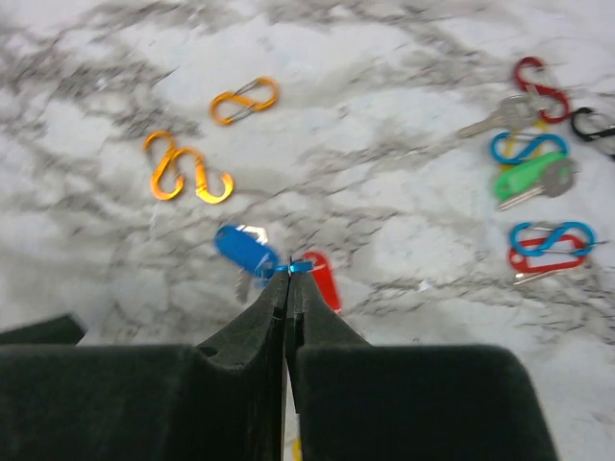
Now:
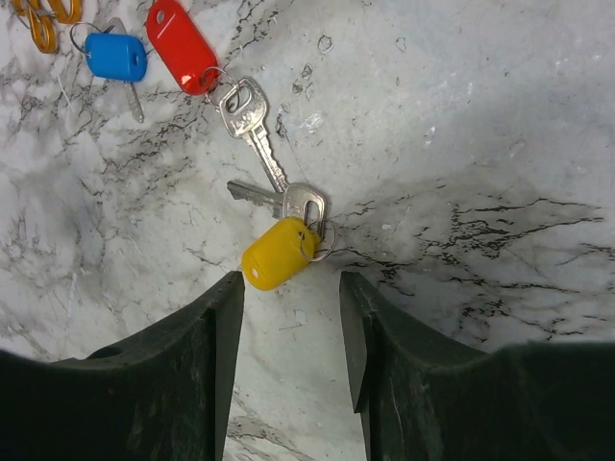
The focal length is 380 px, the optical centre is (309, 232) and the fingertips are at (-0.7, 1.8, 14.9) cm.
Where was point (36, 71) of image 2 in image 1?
[123, 192]
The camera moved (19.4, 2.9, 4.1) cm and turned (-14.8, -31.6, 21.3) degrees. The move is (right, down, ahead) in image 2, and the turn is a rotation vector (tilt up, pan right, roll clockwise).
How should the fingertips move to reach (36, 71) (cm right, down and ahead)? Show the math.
Match in image 1: (123, 192)
Lens distortion: small
Corrected for the turn = (123, 192) rotated by (14.8, 31.6, -21.3) degrees = (320, 127)
Disparity in x = 320 − 36 = 284 px
Pixels from centre = 320 − 309 = 11 px
Depth = (focal length × move right − pixels from centre × move ahead) ÷ disparity = (380 × 19.4 − 11 × 4.1) ÷ 284 = (7372 − 45.1) ÷ 284 = 7326.9 ÷ 284 = 25.8 cm
Right of the camera ≈ -18.8 cm
Down from the camera ≈ -11.1 cm
From the fingertips = (right, down, depth) − fingertips = (-18.8, -11.1, 25.8) − (-0.7, 1.8, 14.9) = (-18.1, -12.9, 10.9) cm
Would closing now pinch that exact spot? no
